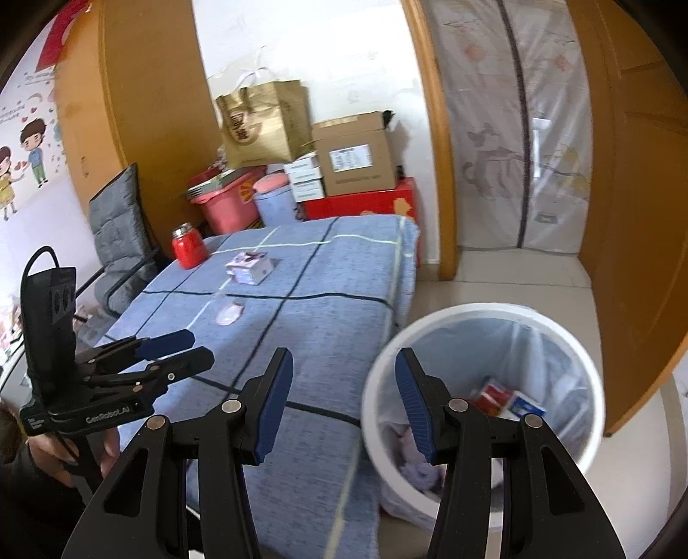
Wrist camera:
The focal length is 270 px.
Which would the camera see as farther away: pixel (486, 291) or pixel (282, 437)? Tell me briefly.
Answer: Pixel (486, 291).
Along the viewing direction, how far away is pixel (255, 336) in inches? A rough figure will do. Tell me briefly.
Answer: Approximately 13 inches.
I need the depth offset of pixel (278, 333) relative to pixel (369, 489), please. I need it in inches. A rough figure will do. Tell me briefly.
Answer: Roughly 5 inches.
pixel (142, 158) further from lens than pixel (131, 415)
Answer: Yes
